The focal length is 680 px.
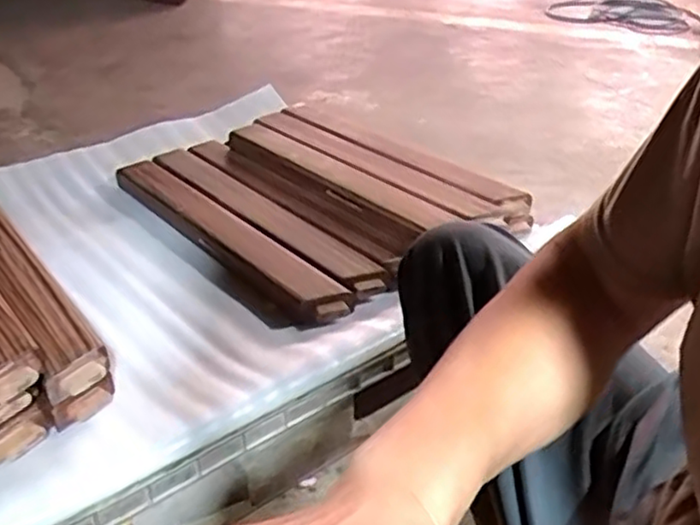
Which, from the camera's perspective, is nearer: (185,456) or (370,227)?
(185,456)

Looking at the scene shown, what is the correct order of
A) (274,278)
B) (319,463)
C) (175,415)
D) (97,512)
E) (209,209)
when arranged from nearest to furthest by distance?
(97,512) < (175,415) < (319,463) < (274,278) < (209,209)

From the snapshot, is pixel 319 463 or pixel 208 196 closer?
pixel 319 463

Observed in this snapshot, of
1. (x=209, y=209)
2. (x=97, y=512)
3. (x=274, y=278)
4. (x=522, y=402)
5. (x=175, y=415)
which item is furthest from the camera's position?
(x=209, y=209)

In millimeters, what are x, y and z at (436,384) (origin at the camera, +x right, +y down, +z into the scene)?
(46, 65, 363)

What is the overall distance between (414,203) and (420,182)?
0.265 ft

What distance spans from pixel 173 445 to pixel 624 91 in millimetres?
2396

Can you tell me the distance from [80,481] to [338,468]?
368 millimetres

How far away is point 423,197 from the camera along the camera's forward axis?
1218 mm

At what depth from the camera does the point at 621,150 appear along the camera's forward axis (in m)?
2.27

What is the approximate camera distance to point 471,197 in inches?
46.96

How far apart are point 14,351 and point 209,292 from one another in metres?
0.35

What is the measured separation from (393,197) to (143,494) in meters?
0.68

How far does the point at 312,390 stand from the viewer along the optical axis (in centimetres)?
85.7

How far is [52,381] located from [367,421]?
1.493 ft

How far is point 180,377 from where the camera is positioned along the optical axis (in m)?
0.87

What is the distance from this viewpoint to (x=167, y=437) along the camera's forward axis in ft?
2.50

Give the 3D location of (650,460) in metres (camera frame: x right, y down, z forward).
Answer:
(0.197, 0.130, 0.445)

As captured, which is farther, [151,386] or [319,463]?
[319,463]

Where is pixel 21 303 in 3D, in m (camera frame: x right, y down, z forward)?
(-0.434, 0.055, 0.898)

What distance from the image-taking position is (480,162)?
2.09m

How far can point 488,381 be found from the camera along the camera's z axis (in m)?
0.36

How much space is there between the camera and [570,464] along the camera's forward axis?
46.7 centimetres
